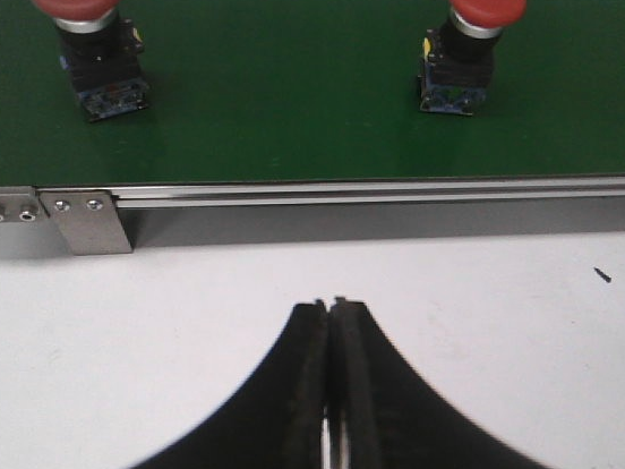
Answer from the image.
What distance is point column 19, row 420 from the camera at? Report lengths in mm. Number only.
293
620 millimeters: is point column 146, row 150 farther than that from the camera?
nope
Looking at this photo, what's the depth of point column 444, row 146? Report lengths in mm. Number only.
312
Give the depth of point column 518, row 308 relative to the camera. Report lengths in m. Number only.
0.347
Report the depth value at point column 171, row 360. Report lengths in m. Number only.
0.314
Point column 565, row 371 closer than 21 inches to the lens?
yep
